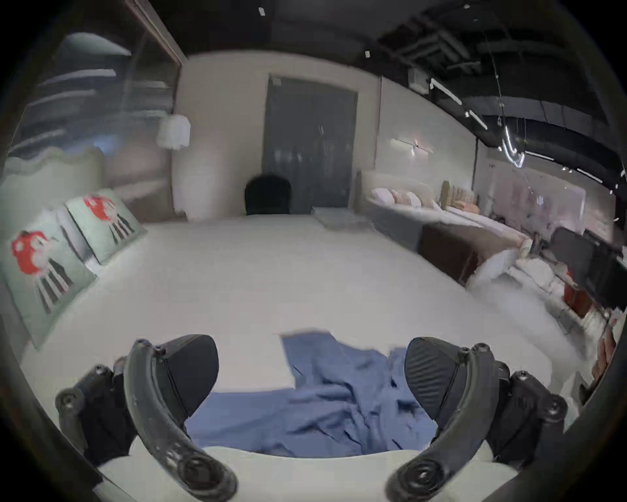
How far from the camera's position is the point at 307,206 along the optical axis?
2879mm

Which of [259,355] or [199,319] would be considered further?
[199,319]

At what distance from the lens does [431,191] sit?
3.174 m

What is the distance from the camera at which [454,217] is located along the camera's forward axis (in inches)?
91.22

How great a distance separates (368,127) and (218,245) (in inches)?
120.09

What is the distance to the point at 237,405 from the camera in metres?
0.201

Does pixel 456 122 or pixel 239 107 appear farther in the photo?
pixel 456 122

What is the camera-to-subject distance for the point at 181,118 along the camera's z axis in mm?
1264

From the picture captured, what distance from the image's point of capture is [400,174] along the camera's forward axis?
10.064 feet

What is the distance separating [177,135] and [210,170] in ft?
2.718

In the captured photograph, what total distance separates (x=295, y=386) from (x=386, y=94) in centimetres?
387.9

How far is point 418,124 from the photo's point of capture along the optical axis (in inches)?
107.61

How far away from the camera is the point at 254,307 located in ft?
1.385

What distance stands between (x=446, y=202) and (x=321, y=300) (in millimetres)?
4411

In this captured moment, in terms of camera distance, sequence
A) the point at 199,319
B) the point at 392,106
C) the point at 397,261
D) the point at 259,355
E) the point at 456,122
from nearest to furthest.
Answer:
the point at 259,355 → the point at 199,319 → the point at 397,261 → the point at 392,106 → the point at 456,122

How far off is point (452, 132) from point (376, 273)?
485.5cm

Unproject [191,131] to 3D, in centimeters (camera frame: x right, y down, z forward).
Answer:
(-169.0, -164.6, 184.3)

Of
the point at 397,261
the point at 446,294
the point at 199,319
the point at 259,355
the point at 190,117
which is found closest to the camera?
the point at 259,355

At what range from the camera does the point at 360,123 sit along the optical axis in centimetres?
252.5

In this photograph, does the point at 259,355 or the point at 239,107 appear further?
the point at 239,107

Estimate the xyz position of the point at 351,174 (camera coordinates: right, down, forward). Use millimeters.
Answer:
(611, -1263, 2863)

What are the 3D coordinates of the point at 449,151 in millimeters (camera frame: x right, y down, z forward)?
(3162, -2329, 3184)

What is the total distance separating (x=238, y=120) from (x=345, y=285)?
2661 millimetres
